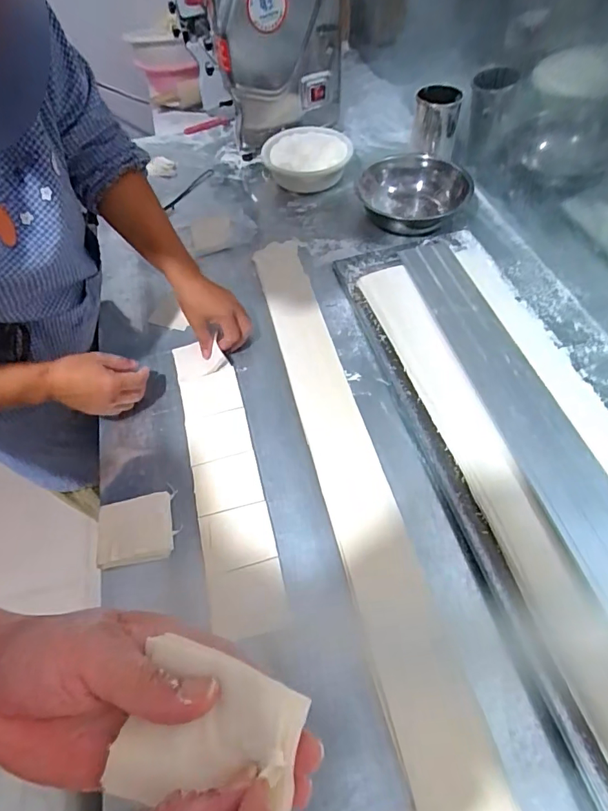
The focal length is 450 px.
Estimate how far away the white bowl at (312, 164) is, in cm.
100.2
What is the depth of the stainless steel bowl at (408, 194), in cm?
89.8
